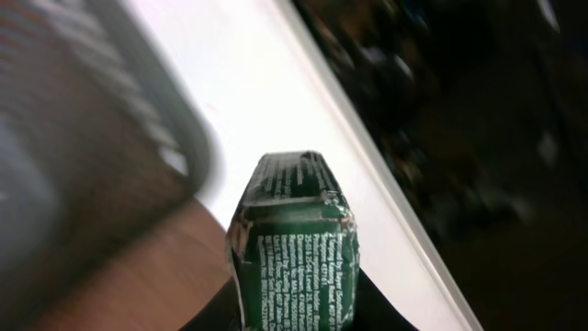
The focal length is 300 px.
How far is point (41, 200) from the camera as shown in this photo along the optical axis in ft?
1.27

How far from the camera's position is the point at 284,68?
1.648 ft

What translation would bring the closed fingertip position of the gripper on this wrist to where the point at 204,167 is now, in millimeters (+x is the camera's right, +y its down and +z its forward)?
(-113, -31, 274)

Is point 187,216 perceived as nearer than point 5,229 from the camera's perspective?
No

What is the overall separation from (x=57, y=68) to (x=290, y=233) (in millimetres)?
410

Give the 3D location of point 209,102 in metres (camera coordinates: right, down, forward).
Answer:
(-0.163, -0.117, 0.553)

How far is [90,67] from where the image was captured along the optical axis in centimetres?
33.8

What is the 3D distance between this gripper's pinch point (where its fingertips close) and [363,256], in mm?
568

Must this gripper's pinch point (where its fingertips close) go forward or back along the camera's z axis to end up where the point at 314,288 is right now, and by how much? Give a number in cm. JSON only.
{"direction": "back", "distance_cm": 3.5}

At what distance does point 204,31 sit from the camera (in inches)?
19.83

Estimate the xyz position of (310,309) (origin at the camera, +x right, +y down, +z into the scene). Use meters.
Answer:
(0.003, 0.029, 0.061)

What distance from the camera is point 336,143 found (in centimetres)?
53.7

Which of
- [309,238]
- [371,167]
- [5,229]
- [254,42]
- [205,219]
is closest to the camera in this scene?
[309,238]

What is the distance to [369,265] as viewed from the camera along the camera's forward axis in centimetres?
63.0

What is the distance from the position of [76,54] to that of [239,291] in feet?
1.25

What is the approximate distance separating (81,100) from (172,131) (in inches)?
5.71

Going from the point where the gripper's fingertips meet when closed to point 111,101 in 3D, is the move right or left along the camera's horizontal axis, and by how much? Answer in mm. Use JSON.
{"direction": "left", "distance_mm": 243}

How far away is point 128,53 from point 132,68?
0.01 metres

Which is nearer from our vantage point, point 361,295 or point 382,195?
point 361,295

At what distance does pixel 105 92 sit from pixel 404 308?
696 mm

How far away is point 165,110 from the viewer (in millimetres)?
318

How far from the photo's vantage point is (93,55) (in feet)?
1.06

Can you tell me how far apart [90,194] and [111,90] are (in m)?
0.15

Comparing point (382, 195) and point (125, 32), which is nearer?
point (125, 32)

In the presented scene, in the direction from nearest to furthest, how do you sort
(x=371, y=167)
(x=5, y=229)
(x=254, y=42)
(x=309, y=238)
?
(x=309, y=238), (x=5, y=229), (x=254, y=42), (x=371, y=167)

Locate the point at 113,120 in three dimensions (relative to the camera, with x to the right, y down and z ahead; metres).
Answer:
(-0.254, -0.062, 0.410)

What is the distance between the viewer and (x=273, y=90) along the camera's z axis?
0.52 meters
